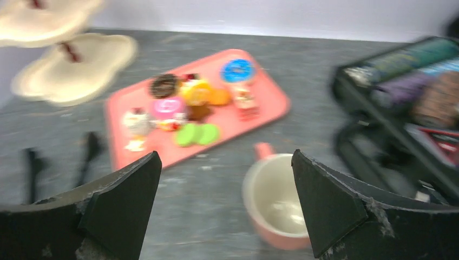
> To widen the gap between the small brown pastry at x=164, y=85 and the blue donut by nudging only the blue donut, which side of the blue donut do you touch, right or left, in the camera's view?
left
> If the small brown pastry at x=164, y=85 and the blue donut traded places, would the small brown pastry at x=164, y=85 end up to the right or left of the blue donut?
right
